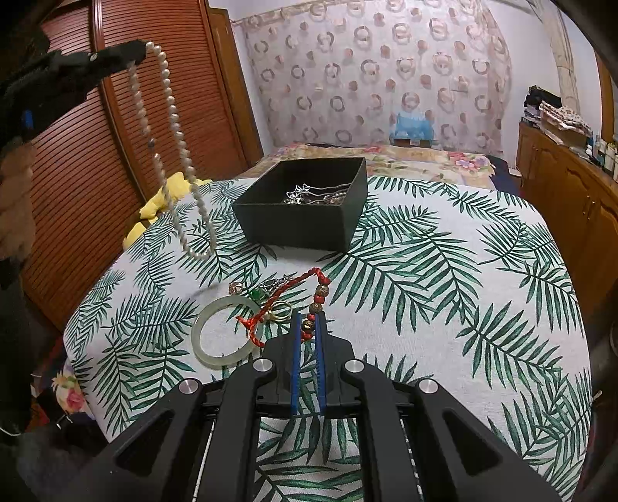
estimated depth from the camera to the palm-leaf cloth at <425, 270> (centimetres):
20.4
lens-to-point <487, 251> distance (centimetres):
20.0
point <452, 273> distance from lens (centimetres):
19.3
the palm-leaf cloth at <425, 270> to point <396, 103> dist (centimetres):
200.9
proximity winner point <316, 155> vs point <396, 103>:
point <316, 155>
